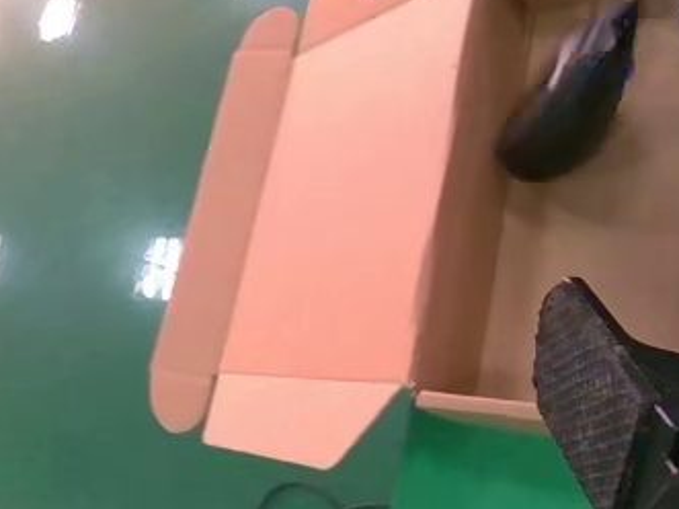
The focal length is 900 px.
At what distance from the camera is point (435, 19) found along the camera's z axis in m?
0.514

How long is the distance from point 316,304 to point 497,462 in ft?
0.443

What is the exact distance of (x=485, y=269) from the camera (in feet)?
1.557

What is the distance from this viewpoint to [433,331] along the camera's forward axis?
1.481 feet

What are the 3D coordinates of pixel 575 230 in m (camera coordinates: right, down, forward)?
(0.113, -0.011, 0.461)

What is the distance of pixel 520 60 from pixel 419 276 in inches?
5.51

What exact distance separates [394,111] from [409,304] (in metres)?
0.121

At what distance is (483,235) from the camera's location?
477 mm

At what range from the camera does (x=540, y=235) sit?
1.546 feet

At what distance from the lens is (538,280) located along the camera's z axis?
0.465 m

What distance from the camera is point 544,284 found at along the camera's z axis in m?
0.462

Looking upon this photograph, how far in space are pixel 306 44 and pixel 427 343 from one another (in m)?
0.259

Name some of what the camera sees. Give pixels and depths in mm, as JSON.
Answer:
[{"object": "black mouse", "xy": [556, 120], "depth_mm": 458}]

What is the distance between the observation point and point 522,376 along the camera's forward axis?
45.3cm

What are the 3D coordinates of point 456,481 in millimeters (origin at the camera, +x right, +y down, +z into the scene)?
(55, 111, 452)
